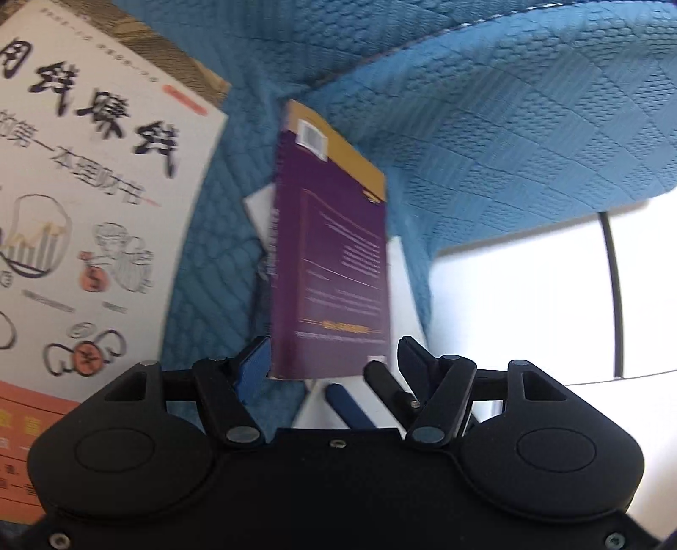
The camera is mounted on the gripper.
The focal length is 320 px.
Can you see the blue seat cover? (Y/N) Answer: Y
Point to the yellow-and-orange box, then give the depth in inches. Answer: not in view
